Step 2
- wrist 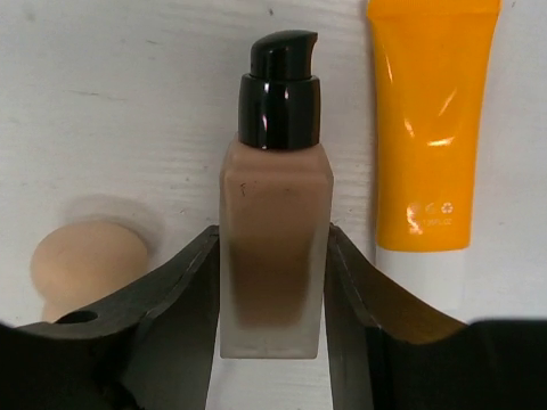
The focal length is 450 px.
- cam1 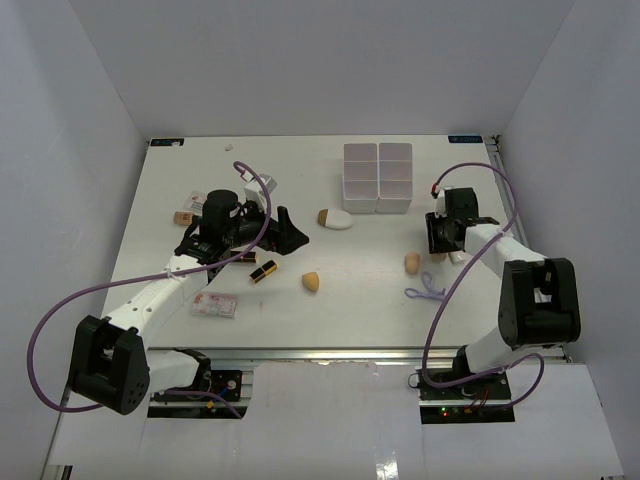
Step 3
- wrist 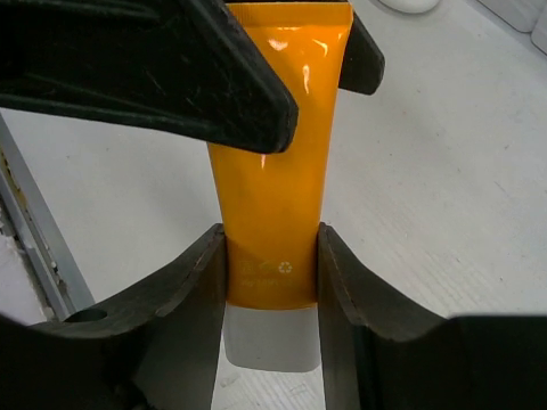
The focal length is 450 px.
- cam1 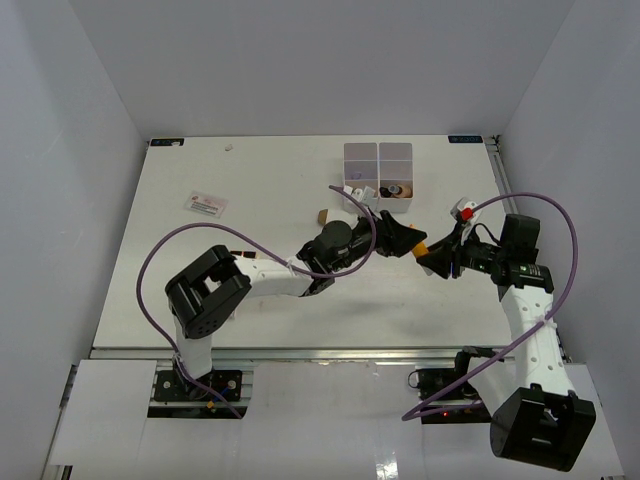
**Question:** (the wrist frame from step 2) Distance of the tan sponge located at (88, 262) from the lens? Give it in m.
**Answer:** Depth: 0.152 m.

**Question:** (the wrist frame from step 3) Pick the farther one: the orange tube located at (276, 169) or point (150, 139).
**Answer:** The more distant is point (150, 139).

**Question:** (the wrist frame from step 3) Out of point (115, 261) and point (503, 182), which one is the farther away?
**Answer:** Looks like point (115, 261).

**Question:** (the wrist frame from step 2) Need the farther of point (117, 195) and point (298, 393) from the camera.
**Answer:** Point (298, 393), it's more distant.

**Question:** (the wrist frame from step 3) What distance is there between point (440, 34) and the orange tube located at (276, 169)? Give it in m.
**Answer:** My estimate is 0.291 m.

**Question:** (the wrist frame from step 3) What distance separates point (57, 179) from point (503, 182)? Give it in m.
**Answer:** It comes to 0.359 m.

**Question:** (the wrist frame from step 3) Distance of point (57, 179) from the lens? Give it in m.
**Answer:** 0.393 m.

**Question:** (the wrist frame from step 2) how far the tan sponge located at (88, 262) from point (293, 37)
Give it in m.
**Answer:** Best guess: 0.099 m.

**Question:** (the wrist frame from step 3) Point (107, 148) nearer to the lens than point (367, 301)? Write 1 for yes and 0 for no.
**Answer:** 0

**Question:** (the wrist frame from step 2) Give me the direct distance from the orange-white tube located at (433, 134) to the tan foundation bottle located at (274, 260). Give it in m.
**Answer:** Somewhere around 0.070 m.

